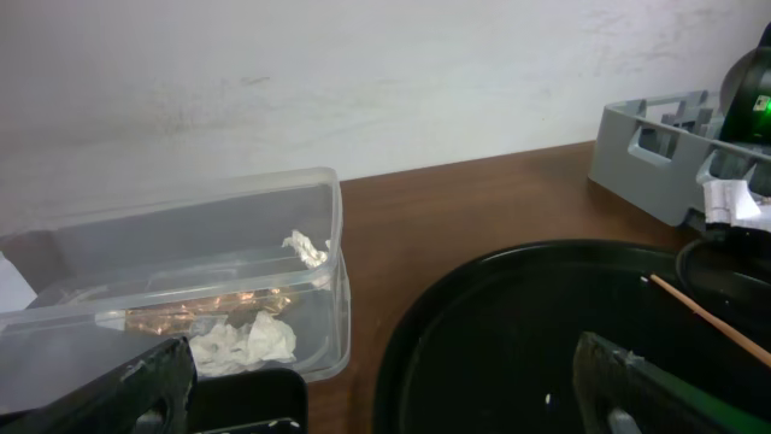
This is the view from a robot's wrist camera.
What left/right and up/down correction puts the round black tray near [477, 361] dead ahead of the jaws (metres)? right 0.071 m and down 0.159 m
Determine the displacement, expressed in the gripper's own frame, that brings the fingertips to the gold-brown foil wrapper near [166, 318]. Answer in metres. left 0.184 m, down 0.147 m and forward 0.184 m
